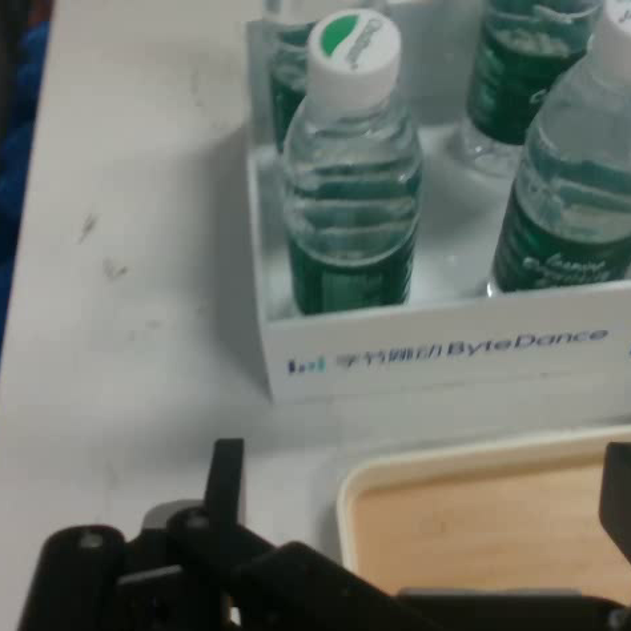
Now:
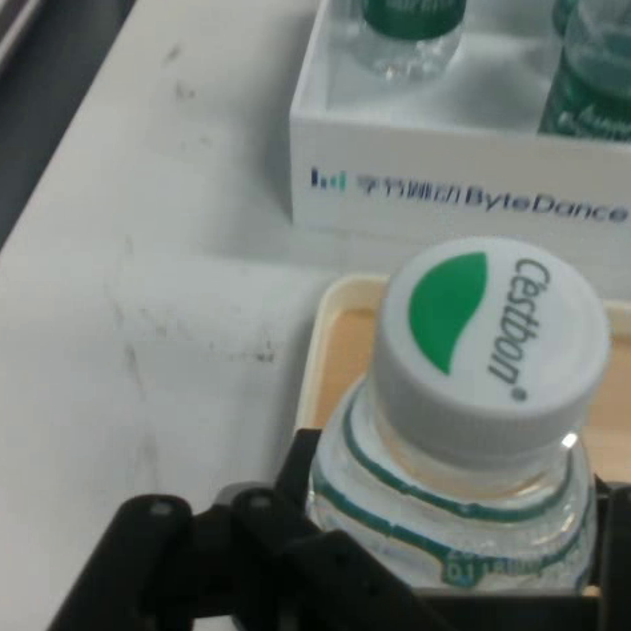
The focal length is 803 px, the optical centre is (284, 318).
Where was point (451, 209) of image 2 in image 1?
[435, 361]
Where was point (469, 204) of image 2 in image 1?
[452, 354]
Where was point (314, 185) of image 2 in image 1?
[292, 372]
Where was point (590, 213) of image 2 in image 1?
[571, 338]
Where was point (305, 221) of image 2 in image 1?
[286, 396]
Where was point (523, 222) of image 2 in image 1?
[508, 357]
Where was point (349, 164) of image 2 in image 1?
[326, 349]
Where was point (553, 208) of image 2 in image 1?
[534, 342]
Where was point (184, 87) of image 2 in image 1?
[113, 264]
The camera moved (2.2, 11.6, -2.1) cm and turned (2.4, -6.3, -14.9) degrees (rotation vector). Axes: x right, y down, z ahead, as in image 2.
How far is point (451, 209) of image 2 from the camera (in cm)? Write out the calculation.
In image 1: (435, 361)
Lens distortion: small
Without the rotation = (435, 361) rotated by (-2.4, 6.3, 14.9) degrees = (507, 446)
Shift in y = 446 − 209 = 237 px
Pixels from centre = 446 − 318 = 128 px
Depth = (focal length × move down − pixels from centre × move ahead) ÷ shift = (803 × 11.6 − 128 × (-2.1)) ÷ 237 = (9314.8 − (-268.8)) ÷ 237 = 9583.6 ÷ 237 = 40.4 cm
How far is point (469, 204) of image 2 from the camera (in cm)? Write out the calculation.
In image 1: (452, 354)
Lens distortion: small
Without the rotation = (452, 354) rotated by (-2.4, 6.3, 14.9) degrees = (527, 444)
Shift in y = 444 − 204 = 240 px
Pixels from centre = 444 − 318 = 126 px
Depth = (focal length × move down − pixels from centre × move ahead) ÷ shift = (803 × 11.6 − 126 × (-2.1)) ÷ 240 = (9314.8 − (-264.6)) ÷ 240 = 9579.4 ÷ 240 = 39.9 cm
